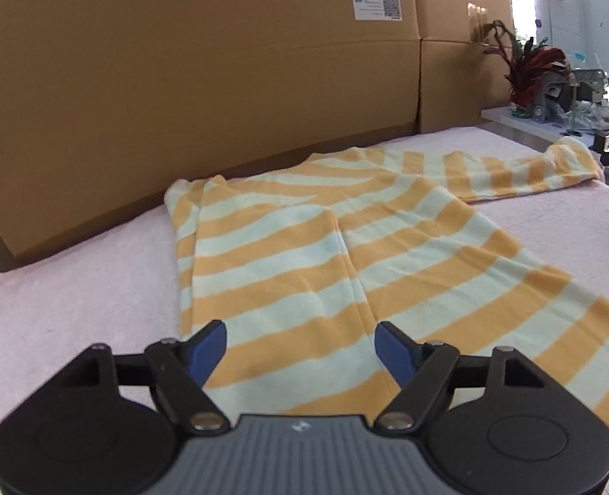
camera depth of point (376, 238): 25.3 centimeters
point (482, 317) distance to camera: 17.2 centimeters
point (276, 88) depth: 36.4 centimeters
